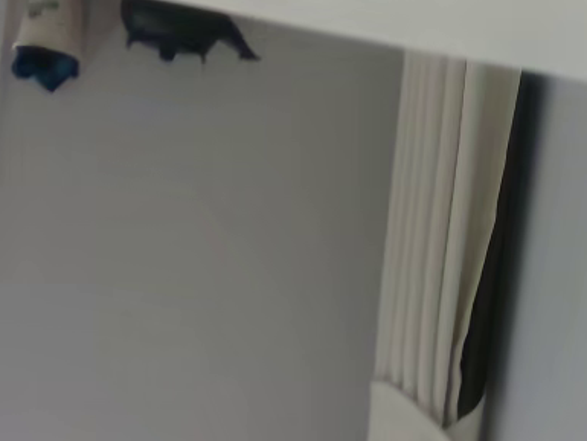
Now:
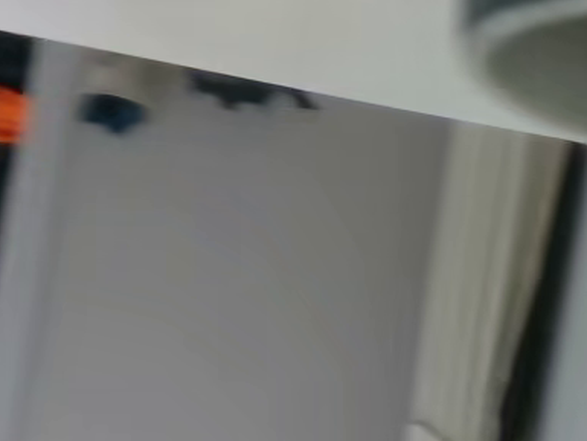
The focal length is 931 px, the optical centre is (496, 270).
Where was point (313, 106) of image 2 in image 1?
[255, 55]
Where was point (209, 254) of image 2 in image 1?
[155, 214]
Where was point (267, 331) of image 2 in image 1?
[219, 293]
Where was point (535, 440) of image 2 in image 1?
[500, 390]
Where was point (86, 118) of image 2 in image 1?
[20, 74]
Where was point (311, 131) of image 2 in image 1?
[257, 85]
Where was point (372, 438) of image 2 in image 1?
[332, 398]
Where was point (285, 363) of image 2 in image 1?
[239, 325]
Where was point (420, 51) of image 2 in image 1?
out of view
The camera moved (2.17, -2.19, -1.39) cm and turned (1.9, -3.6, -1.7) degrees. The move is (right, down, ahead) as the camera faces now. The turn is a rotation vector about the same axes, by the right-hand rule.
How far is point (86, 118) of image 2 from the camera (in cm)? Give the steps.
In image 1: (20, 74)
Lens distortion: small
With the camera's turn undone = (20, 74) rotated by (-1.9, 3.6, 1.7) degrees = (100, 99)
Disparity in y = 99 - 118 = -19 px
Pixels from centre = 99 - 270 = -171 px
Depth = (focal length * move down - pixels from centre * move ahead) / disparity = (931 * (-2.19) - (-171) * (-1.39)) / (-19) = (-2038.89 - 237.69) / (-19) = -2276.58 / (-19) = 119.8 cm
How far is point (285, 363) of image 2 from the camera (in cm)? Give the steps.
In image 1: (239, 325)
Lens distortion: small
With the camera's turn undone = (239, 325) rotated by (-1.9, 3.6, 1.7) degrees = (298, 348)
Disparity in y = 348 - 363 = -15 px
Pixels from centre = 348 - 270 = 78 px
Depth = (focal length * move down - pixels from centre * move ahead) / disparity = (931 * (-2.19) - 78 * (-1.39)) / (-15) = (-2038.89 - (-108.42)) / (-15) = -1930.47 / (-15) = 128.7 cm
